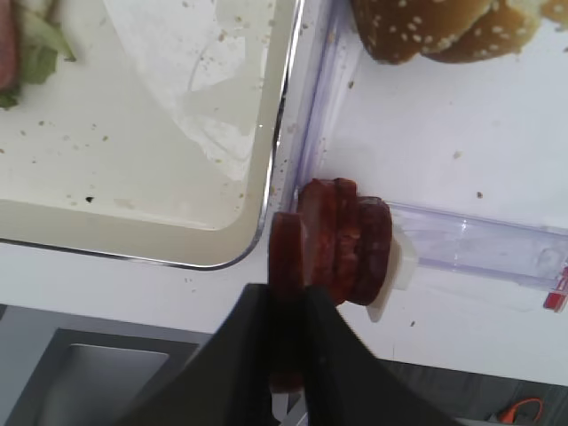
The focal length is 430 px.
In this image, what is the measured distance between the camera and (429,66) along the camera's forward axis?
0.680 feet

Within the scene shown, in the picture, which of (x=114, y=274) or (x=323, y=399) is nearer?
(x=323, y=399)

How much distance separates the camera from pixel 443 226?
241mm

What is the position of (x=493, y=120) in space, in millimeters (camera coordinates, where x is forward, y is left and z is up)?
(219, -104, 40)

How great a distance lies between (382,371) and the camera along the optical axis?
0.252 ft

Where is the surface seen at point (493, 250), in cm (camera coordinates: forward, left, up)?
(24.8, -11.8, -2.9)

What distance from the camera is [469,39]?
138mm

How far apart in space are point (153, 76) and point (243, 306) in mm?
142

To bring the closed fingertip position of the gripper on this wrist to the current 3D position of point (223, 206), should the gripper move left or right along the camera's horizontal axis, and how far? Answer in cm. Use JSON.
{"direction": "left", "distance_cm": 3.4}

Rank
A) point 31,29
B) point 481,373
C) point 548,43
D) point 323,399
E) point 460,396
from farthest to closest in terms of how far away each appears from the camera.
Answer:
1. point 460,396
2. point 481,373
3. point 548,43
4. point 31,29
5. point 323,399

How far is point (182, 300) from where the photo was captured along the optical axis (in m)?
0.259

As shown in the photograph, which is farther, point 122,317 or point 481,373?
point 481,373

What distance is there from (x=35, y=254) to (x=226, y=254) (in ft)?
0.360

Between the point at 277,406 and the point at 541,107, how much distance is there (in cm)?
38.7

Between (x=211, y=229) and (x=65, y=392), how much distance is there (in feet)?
1.015

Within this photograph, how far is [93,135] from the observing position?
215mm

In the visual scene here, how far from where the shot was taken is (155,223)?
9.26 inches

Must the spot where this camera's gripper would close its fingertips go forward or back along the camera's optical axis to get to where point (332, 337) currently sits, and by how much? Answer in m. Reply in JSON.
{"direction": "back", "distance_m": 0.031}

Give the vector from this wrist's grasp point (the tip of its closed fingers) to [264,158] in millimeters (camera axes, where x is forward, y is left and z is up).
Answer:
(103, 11, 54)

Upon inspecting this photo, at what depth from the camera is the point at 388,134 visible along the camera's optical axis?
220mm

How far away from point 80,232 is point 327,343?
0.177 metres

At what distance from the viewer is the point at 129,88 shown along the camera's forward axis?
8.11 inches

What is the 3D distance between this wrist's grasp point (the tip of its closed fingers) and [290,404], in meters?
0.340

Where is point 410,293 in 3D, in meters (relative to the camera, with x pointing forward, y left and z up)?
(0.260, -0.074, -0.056)

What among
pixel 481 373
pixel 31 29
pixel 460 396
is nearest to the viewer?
pixel 31 29

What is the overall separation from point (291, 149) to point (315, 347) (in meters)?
0.145
